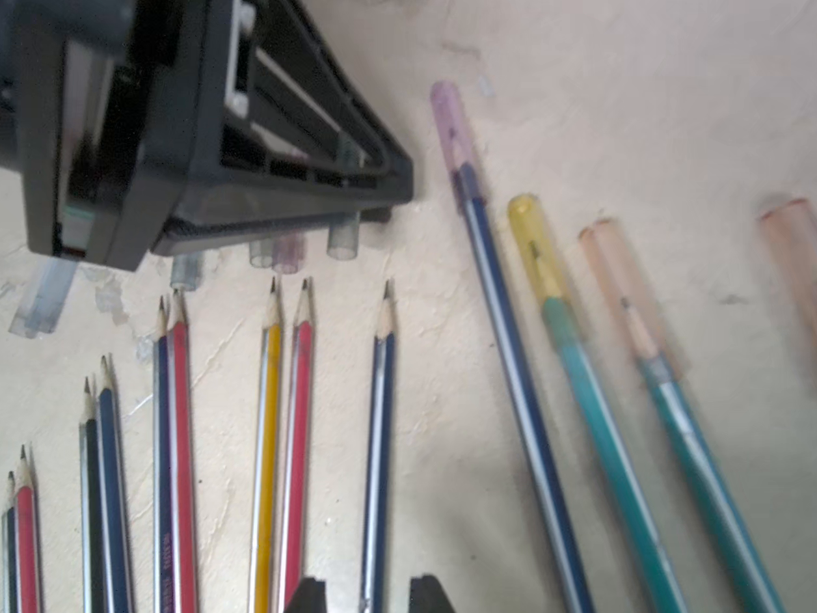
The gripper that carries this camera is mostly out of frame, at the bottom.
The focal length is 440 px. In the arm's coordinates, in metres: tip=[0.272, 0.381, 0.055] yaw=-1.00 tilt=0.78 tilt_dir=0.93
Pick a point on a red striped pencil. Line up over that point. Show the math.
Red striped pencil: at (181, 507)
Where the gripper would land: (415, 574)
Gap right in the image ≈ -0.085 m
Gap up in the image ≈ 0.017 m
Image right, in the arm's axes = (cos(yaw), sin(yaw)) = (cos(-1.00), sin(-1.00)) = (0.540, -0.841)
Image up, in the arm's axes = (-sin(yaw), cos(yaw)) = (0.841, 0.540)
Move = gap right · image right + gap up · image up = -0.085 · (0.540, -0.841) + 0.017 · (0.841, 0.540) = (-0.032, 0.081) m
Target = tip + move = (0.272, 0.381) + (-0.032, 0.081) = (0.240, 0.462) m
Length of the move = √((-0.032)² + 0.081²) = 0.087 m
Already lined up (within 0.02 m)? 0.087 ≥ 0.02, so no
